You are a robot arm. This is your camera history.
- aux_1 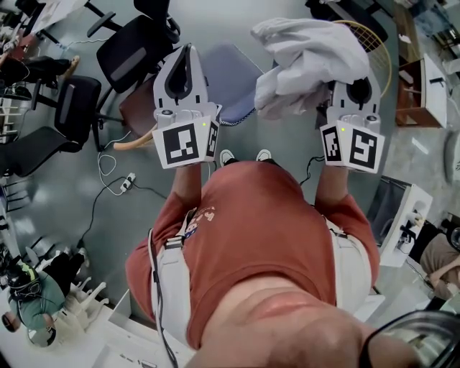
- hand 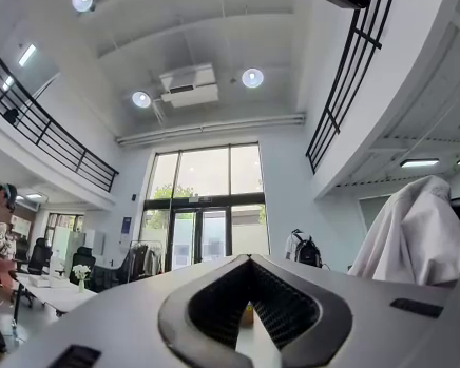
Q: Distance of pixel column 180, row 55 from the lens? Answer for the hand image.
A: 3.78 m.
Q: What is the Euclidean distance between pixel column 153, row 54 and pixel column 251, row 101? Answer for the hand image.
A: 3.54 m.
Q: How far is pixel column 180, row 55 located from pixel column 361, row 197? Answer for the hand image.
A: 6.57 m.
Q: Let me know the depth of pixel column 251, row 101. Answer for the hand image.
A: 5.20 m.
